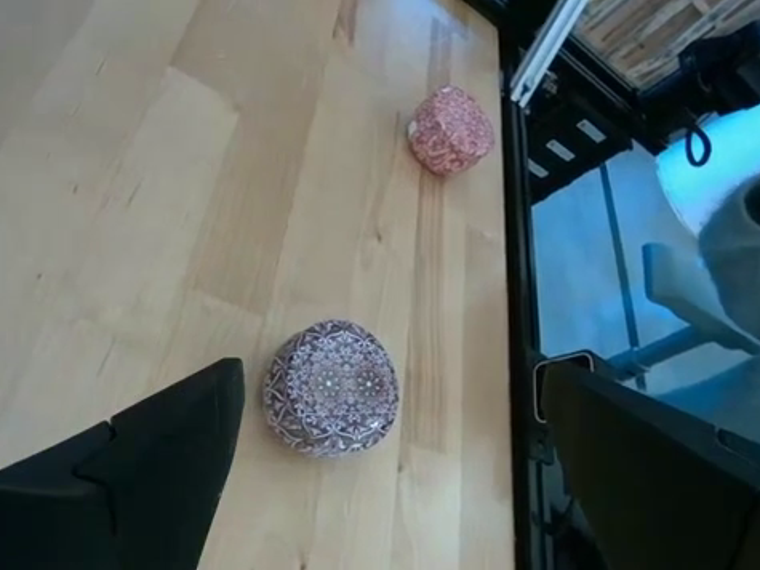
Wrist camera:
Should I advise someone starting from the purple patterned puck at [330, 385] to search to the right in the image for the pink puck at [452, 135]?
yes
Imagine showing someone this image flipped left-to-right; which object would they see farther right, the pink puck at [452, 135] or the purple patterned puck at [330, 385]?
the purple patterned puck
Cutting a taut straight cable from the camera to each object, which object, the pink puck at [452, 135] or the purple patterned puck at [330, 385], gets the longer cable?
the pink puck
